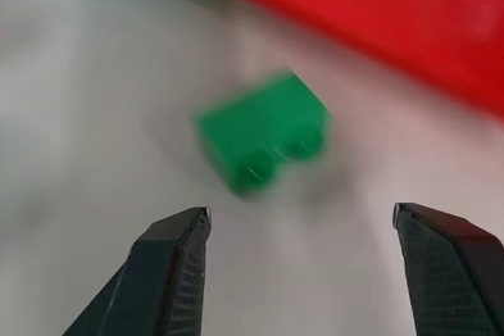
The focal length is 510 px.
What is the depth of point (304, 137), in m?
0.12
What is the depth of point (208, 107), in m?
0.14
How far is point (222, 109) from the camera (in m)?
0.12
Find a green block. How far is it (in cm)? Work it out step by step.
Position in the image: (269, 127)
Edge pixels: (246, 93), (282, 163)
Size in pixels = sqrt((282 - 246)^2 + (163 - 93)^2) = 79 px
Real size: about 1.9 cm
Depth = focal length * real size / size in pixels = 510 * 1.9 / 79 = 12.3 cm
